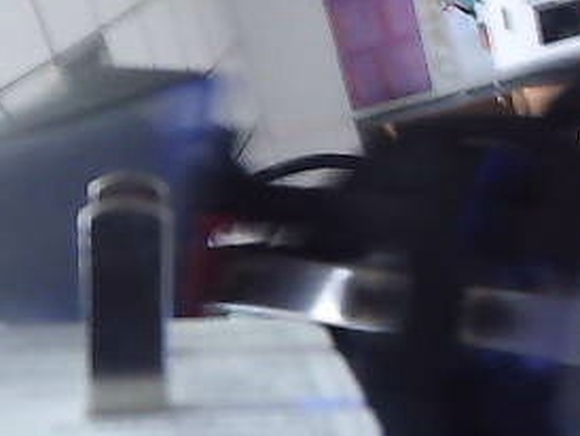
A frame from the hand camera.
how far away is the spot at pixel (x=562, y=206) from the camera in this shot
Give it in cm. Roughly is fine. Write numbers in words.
Fifteen centimetres.
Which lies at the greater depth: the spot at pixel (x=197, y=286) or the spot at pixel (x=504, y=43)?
The spot at pixel (x=504, y=43).
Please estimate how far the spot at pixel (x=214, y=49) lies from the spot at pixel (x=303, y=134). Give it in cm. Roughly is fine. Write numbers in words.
Seventy-eight centimetres.
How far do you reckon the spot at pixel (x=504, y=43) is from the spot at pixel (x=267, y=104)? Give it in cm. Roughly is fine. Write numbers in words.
One hundred thirty-seven centimetres.
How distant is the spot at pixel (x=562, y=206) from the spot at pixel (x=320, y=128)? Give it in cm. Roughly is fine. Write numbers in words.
Five hundred forty-three centimetres.
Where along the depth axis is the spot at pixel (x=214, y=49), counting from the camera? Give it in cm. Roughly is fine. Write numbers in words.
Five hundred eleven centimetres.
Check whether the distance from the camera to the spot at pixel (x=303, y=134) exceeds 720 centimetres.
No.
